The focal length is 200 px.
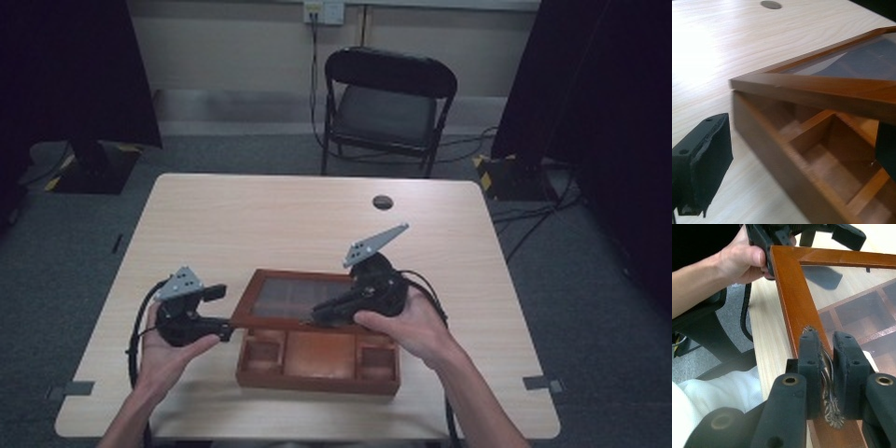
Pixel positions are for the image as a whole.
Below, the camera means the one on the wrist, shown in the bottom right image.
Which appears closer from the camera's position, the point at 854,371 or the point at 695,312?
the point at 854,371

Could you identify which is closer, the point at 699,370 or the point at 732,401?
the point at 732,401

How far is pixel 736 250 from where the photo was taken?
0.819 ft

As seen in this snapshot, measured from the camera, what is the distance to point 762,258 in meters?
0.223

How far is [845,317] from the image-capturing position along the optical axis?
0.170 m

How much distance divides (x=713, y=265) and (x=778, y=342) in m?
0.149

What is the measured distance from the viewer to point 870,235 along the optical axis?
37.5cm

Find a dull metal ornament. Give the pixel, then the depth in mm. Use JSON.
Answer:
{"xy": [829, 404], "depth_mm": 90}

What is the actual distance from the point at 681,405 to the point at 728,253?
0.247 meters

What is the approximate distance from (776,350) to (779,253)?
0.572 ft

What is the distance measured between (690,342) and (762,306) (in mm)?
1430

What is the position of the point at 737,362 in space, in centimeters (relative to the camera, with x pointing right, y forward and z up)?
(-11.8, 54.6, -7.0)

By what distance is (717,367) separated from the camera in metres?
0.571

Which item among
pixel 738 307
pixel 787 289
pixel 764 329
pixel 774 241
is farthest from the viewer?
pixel 738 307

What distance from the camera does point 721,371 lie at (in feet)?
1.832

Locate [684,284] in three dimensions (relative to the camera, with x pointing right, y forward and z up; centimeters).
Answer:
(-15.5, 33.8, 8.2)

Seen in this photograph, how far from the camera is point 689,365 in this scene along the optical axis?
1.551 metres

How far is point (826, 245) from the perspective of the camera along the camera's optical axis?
412mm
